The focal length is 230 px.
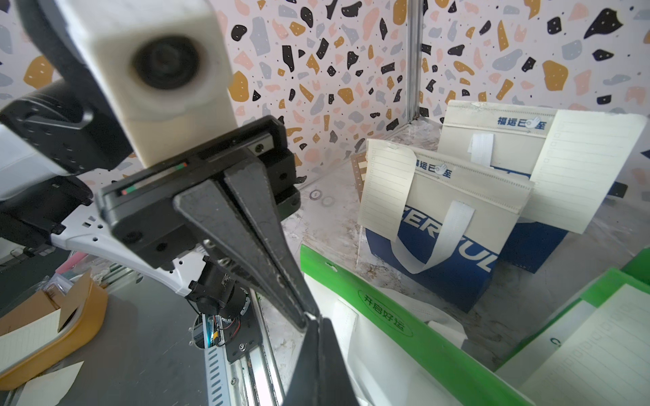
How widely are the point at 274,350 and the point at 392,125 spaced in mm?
771

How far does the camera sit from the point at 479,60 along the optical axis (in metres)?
0.58

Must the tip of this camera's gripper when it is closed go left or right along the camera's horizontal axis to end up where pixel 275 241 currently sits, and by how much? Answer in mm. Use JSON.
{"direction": "left", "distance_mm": 22}

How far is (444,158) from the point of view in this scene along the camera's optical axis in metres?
0.27

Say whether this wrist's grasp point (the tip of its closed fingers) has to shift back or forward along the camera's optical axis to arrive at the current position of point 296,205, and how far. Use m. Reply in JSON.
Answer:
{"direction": "forward", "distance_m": 0.078}

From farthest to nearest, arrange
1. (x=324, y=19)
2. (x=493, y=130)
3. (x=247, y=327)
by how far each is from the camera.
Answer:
(x=324, y=19)
(x=247, y=327)
(x=493, y=130)

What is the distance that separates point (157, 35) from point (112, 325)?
0.76 metres

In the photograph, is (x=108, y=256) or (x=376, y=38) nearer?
(x=108, y=256)

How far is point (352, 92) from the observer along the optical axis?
718 mm

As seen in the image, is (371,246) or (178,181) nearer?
(178,181)

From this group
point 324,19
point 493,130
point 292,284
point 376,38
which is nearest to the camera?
point 292,284

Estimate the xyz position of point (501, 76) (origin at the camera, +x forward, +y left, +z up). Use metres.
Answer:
(0.553, -0.442, 0.284)

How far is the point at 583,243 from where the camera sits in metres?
0.42

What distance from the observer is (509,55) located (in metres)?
0.52

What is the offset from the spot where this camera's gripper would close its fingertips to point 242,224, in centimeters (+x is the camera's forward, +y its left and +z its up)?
(0.9, 3.7, 4.1)

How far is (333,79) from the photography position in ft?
2.20

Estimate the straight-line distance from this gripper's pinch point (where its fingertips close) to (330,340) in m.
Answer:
0.02

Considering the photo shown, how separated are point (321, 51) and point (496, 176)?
1.811 feet

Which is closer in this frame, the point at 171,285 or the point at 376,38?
the point at 171,285

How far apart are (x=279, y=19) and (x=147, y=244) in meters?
0.61

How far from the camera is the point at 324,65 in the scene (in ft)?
2.10

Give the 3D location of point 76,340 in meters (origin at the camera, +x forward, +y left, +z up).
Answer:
(0.519, 0.558, -0.297)

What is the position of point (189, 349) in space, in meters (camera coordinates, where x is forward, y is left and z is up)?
(0.476, 0.275, -0.289)

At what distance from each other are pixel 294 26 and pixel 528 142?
0.54 meters

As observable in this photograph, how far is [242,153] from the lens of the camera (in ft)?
0.41

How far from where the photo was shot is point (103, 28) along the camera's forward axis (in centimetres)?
5.3

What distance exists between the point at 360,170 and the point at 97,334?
773mm
